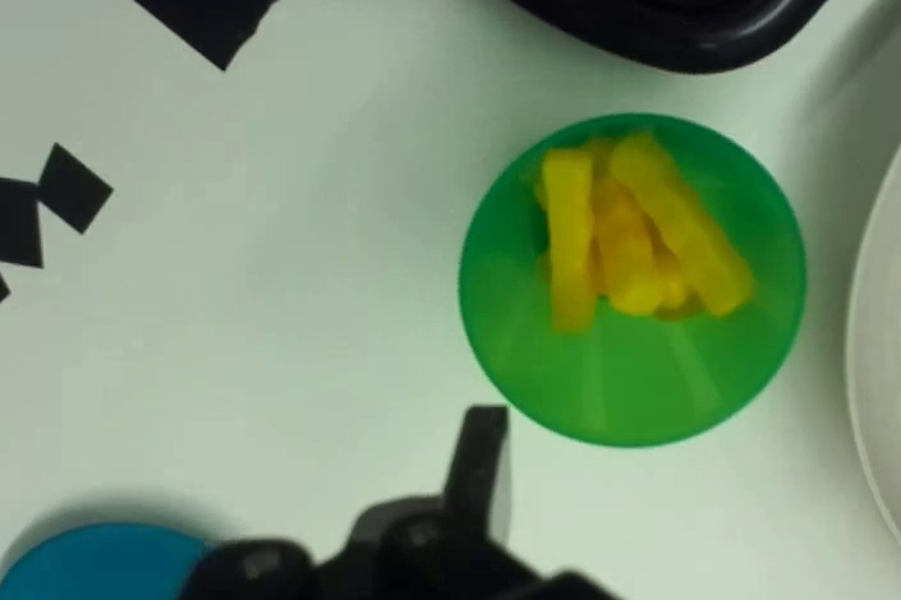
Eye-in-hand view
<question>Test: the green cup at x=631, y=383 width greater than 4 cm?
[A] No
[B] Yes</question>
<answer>B</answer>
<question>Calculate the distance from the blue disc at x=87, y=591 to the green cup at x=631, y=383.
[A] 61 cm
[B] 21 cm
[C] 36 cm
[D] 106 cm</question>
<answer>B</answer>
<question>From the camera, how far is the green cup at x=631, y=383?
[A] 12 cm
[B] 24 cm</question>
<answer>B</answer>
